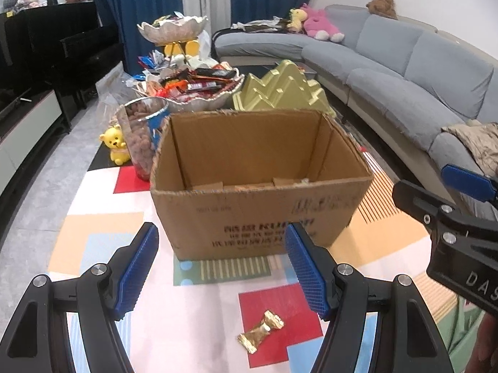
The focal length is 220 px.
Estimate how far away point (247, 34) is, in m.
1.70
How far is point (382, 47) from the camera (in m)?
1.27
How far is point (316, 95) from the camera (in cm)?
39.3
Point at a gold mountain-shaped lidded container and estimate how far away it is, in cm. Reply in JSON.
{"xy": [278, 90], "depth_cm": 38.7}
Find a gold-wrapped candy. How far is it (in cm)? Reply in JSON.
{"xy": [260, 330], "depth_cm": 20.5}
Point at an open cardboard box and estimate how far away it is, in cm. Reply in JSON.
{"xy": [253, 208], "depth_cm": 20.8}
